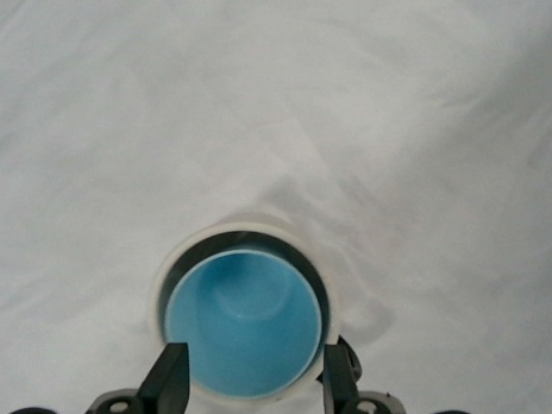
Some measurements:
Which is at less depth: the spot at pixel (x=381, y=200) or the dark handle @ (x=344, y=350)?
The dark handle @ (x=344, y=350)
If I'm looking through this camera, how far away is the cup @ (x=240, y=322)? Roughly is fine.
10 in
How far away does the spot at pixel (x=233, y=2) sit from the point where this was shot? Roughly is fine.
12 in
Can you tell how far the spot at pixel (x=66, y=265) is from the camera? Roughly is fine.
12 in
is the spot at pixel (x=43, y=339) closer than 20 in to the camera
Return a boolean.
True
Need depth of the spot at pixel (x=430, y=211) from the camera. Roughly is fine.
12 in
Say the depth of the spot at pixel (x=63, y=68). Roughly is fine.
12 in
